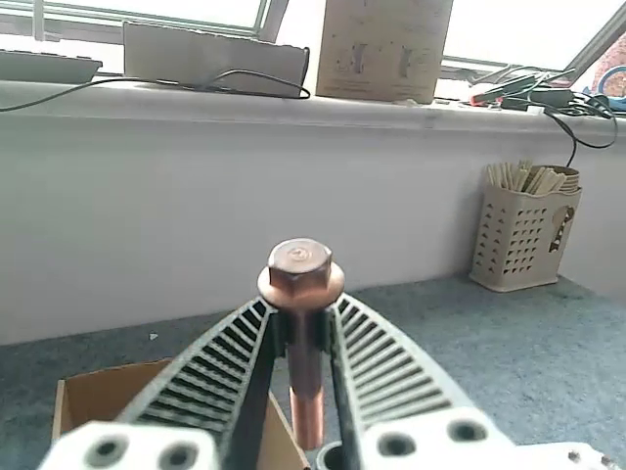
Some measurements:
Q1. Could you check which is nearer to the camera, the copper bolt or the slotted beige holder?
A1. The copper bolt

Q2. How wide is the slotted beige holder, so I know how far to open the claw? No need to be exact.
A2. 14 cm

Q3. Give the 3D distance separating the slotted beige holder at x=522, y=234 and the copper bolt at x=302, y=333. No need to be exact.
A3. 61 cm

